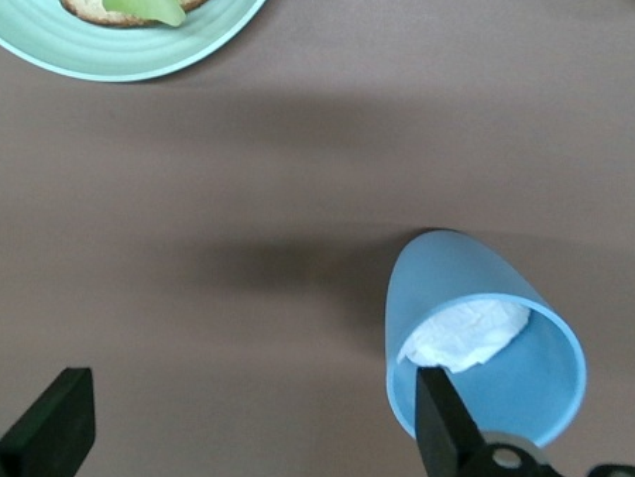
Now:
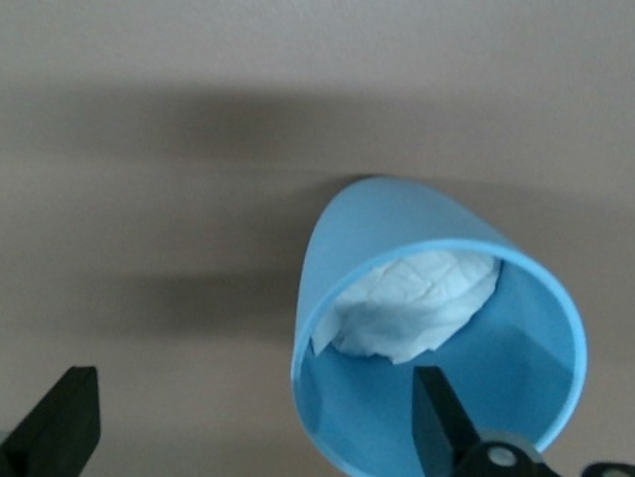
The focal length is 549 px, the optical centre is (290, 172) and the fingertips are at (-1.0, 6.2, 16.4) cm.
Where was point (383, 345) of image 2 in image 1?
[444, 358]
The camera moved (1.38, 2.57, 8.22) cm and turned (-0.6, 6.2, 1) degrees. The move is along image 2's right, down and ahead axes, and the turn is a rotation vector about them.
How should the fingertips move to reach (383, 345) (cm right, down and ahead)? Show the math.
Match in image 1: (444, 358)
Lens distortion: small
With the camera's turn undone = (444, 358) rotated by (0.6, -6.2, -1) degrees = (384, 345)
Disparity in x = 384 - 383 = 1 px, too small to triangulate
Depth ≈ 20.7 cm
Right of the camera = (x - centre x) * depth / focal length = (383 - 290) * 20.7 / 549 = 3.5 cm
Down from the camera = (y - centre y) * depth / focal length = (345 - 172) * 20.7 / 549 = 6.5 cm
From the fingertips = (right, down, depth) - fingertips = (3.5, 6.5, 20.7) - (-1.0, 6.2, 16.4) = (4.5, 0.3, 4.3) cm
Between the fingers? no
